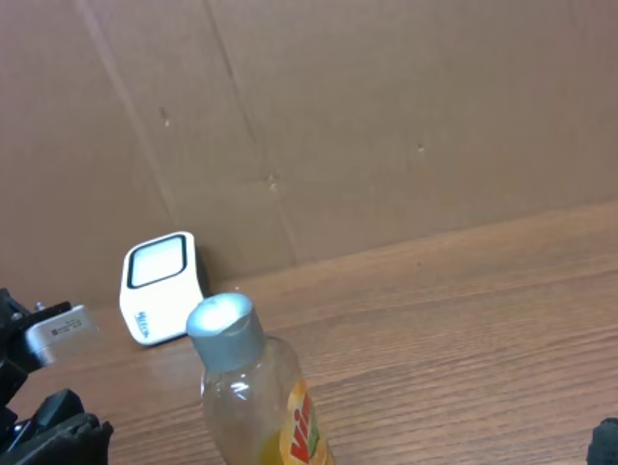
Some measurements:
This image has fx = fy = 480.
How far to the side of the end effector does the bottle at (271, 443) lie in cm?
left: 4.2

How far forward along the tool axis does the bottle at (271, 443) sit relative to the gripper's fingertips in cm? Number only.
9.6

